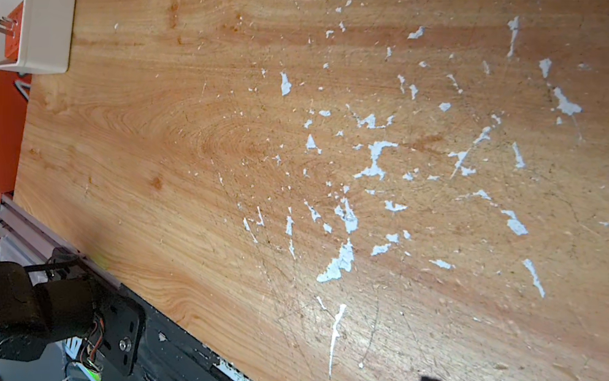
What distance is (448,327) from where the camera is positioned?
0.917 ft

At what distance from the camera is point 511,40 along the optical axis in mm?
267

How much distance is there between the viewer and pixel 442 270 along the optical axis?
0.282 meters

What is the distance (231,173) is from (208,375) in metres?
0.175

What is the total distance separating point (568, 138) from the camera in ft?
0.833

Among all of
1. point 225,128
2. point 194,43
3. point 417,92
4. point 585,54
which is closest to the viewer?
point 585,54

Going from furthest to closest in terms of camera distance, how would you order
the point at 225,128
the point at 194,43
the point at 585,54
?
the point at 194,43 → the point at 225,128 → the point at 585,54

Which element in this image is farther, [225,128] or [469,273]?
[225,128]

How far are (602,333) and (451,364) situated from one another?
0.074 m

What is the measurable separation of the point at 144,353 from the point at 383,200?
298 millimetres

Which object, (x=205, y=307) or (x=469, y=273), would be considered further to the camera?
(x=205, y=307)

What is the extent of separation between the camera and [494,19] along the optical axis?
0.272m

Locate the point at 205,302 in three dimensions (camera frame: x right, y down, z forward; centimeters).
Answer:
(-9.5, 9.7, 37.9)

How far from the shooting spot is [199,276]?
383 mm

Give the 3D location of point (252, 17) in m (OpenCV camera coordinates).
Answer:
(-0.048, -0.145, 0.362)

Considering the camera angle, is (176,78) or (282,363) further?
(176,78)

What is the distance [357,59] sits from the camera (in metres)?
0.313

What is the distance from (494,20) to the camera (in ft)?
0.890

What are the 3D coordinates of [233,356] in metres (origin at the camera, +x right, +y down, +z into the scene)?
(-0.064, 0.134, 0.361)

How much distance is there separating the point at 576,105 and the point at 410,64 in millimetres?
90

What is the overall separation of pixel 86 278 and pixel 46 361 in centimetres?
16.3

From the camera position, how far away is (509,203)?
266mm

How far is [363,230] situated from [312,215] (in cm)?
4.2
